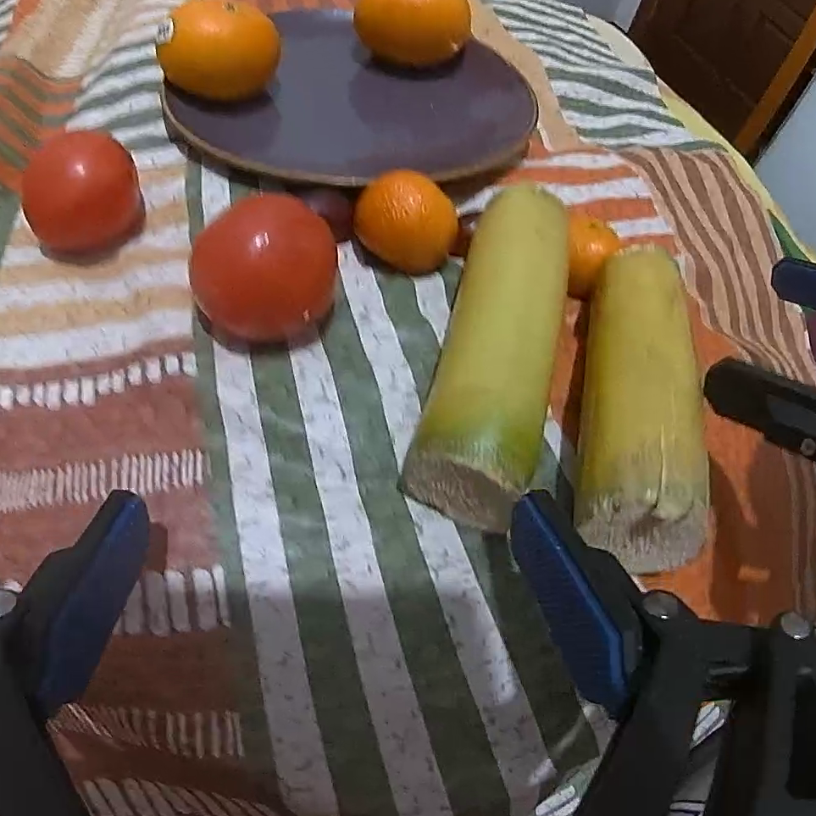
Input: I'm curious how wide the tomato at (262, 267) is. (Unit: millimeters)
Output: 44 millimeters
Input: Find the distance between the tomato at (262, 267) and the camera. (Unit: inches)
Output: 5.7 inches
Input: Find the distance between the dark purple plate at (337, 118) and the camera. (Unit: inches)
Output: 9.4 inches
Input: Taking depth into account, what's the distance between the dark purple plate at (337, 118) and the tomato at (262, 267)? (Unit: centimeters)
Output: 13.5 centimeters
